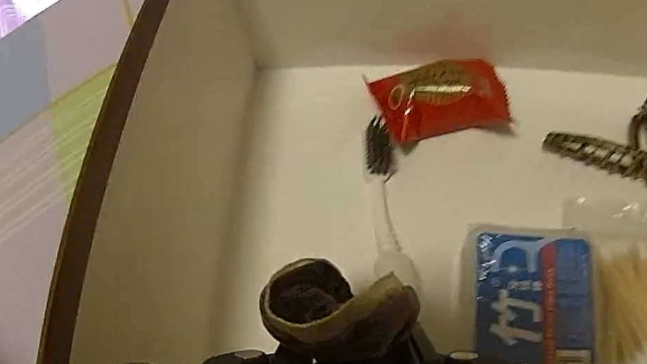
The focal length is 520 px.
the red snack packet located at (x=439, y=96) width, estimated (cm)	3.6
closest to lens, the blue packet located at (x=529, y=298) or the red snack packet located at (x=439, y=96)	blue packet
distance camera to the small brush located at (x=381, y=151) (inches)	9.4
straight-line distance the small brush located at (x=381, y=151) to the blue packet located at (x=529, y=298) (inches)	3.8
